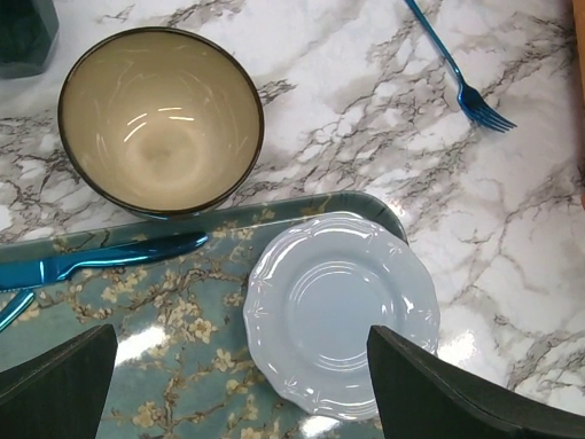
Which way should the camera turn, right or left, for the dark green mug to still be visible after whatever is at the centre of the current view has left the frame?

Left

In the camera view, which side of the dark green mug, left or right, faces toward the gripper?

Right

If the left and right halves of the photo were swapped, would the brown bowl at 161,118 end up in the right half?

Yes

